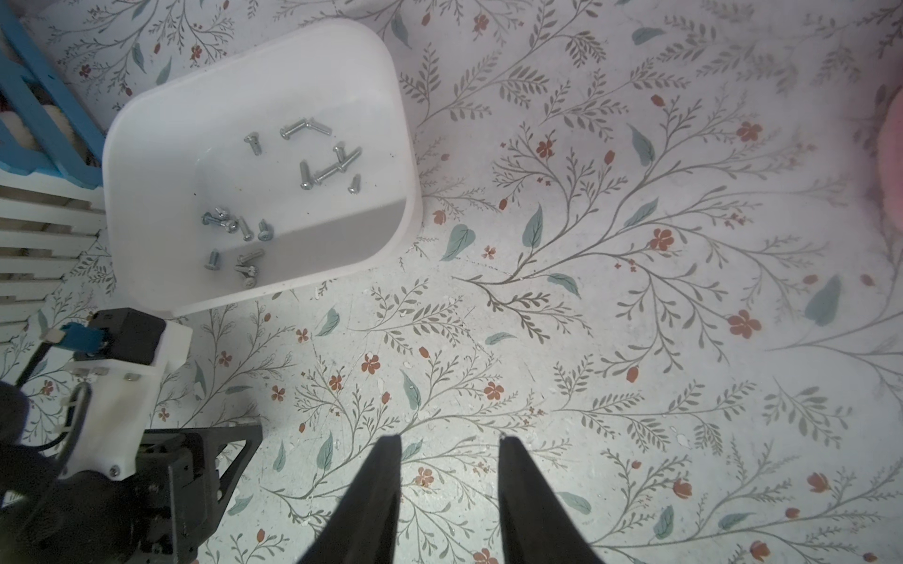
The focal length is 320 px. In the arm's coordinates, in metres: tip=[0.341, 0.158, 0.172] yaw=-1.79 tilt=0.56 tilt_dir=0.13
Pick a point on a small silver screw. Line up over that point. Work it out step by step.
Small silver screw: pixel (252, 139)
Going straight down, the gripper lands at: (491, 356)
Gap right in the picture ~ -0.211 m
Gap up in the picture ~ 0.173 m
Picture right, in the arm's axes = (cos(yaw), sin(yaw)) = (cos(-1.79), sin(-1.79)) = (-0.217, -0.976)
Picture up, in the arm's axes = (-sin(yaw), cos(yaw)) = (0.976, -0.217)
Move = gap right * picture right + gap up * picture up = -0.211 * (-0.217, -0.976) + 0.173 * (0.976, -0.217) = (0.215, 0.168) m
Goal = tip + move = (0.341, 0.158) + (0.215, 0.168) = (0.556, 0.326) m
Length of the move = sqrt(0.215**2 + 0.168**2) = 0.273 m
Lined up to begin with (within 0.02 m)? 0.273 >= 0.02, so no
